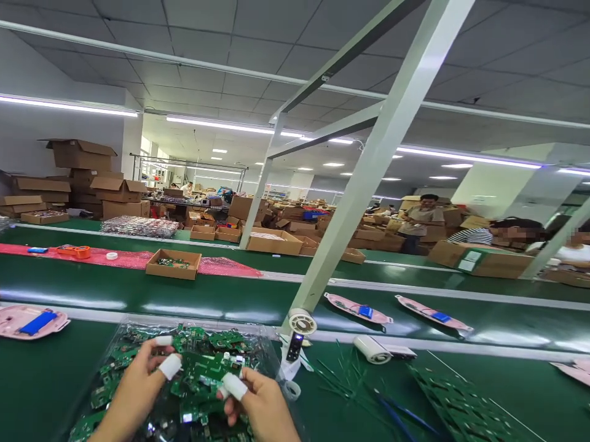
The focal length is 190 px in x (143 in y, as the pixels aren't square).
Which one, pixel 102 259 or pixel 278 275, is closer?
pixel 102 259

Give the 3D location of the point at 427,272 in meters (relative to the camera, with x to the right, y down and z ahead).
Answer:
(1.082, 0.620, 2.453)

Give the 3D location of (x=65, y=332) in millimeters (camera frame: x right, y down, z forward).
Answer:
(-504, 356, 274)

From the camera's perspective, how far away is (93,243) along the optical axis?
2.684 ft

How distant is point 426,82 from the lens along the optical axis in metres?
0.46

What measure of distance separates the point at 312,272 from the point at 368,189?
281 mm

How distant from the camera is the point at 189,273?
2.299 ft

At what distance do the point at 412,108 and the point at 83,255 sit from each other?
3.885ft

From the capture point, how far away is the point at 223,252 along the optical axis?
3.817 feet

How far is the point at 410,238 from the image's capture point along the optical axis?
6.06 m

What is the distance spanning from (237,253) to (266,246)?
0.20 m

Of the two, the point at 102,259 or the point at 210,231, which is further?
the point at 210,231

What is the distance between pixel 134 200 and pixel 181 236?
1592mm

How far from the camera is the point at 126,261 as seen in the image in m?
0.67

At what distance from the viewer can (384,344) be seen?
691 millimetres

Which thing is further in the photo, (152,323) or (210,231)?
(210,231)

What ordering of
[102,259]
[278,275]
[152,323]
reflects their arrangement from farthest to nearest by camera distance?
1. [278,275]
2. [102,259]
3. [152,323]

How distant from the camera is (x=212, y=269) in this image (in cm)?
84.2

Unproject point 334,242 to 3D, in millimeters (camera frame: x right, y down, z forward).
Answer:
(80, 67, 529)

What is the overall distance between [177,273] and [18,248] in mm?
778

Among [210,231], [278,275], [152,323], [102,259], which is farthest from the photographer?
[210,231]

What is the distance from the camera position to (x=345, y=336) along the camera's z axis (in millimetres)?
713

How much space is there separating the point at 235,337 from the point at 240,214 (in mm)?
2749
